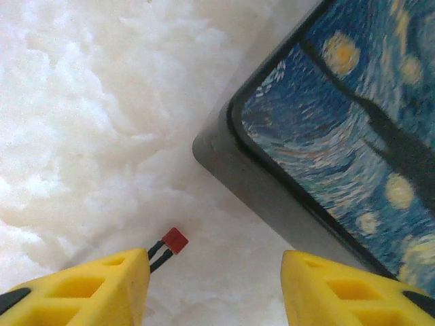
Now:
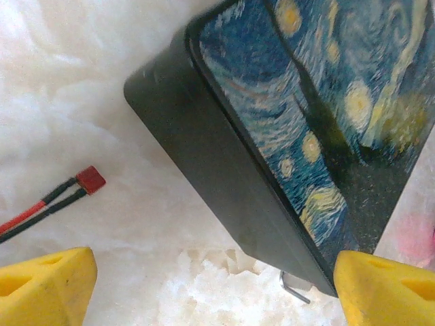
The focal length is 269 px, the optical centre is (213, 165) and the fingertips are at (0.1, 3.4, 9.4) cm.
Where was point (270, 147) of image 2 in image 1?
[342, 205]
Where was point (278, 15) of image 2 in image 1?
[327, 59]
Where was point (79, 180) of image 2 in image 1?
[165, 242]
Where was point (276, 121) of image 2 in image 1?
[345, 174]
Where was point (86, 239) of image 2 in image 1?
[179, 293]
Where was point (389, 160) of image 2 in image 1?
out of view
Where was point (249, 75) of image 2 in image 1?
[302, 136]
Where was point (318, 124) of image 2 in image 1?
[405, 162]
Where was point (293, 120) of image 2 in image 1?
[369, 167]
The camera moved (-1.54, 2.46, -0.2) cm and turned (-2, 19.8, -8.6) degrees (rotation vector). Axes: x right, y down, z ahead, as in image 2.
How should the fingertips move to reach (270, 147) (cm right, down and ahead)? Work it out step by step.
In image 1: (342, 205)
Lens distortion: small
Without the rotation = (342, 205) rotated by (2, -19.8, 8.6) degrees = (235, 203)
Parallax in y = 203 - 147 = 56 px
Pixels from centre = 203 - 165 = 38 px
Depth = (focal length * move down - pixels from centre * move ahead) / parallax = (269 * 2.46 - 38 * (-0.2)) / 56 = (661.74 - (-7.6)) / 56 = 669.34 / 56 = 12.0 cm
Right of the camera = (x - centre x) * depth / focal length = (270 - 213) * 12.0 / 269 = 2.5 cm
Down from the camera = (y - centre y) * depth / focal length = (147 - 165) * 12.0 / 269 = -0.8 cm
From the fingertips = (right, down, depth) - fingertips = (2.5, -0.8, 12.0) - (0.1, 3.4, 9.4) = (2.4, -4.2, 2.6) cm
If I closed now, would that point be between the fingertips? no
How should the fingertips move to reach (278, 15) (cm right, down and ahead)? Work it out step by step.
In image 1: (327, 59)
Lens distortion: small
Without the rotation = (327, 59) rotated by (2, -19.8, 8.6) degrees = (243, 68)
Parallax in y = 68 - 15 = 53 px
Pixels from centre = 68 - 165 = -97 px
Depth = (focal length * move down - pixels from centre * move ahead) / parallax = (269 * 2.46 - (-97) * (-0.2)) / 53 = (661.74 - 19.4) / 53 = 642.34 / 53 = 12.1 cm
Right of the camera = (x - centre x) * depth / focal length = (278 - 213) * 12.1 / 269 = 2.9 cm
Down from the camera = (y - centre y) * depth / focal length = (15 - 165) * 12.1 / 269 = -6.7 cm
From the fingertips = (right, down, depth) - fingertips = (2.9, -6.7, 12.1) - (0.1, 3.4, 9.4) = (2.8, -10.1, 2.7) cm
If I closed now, would that point be between the fingertips? no
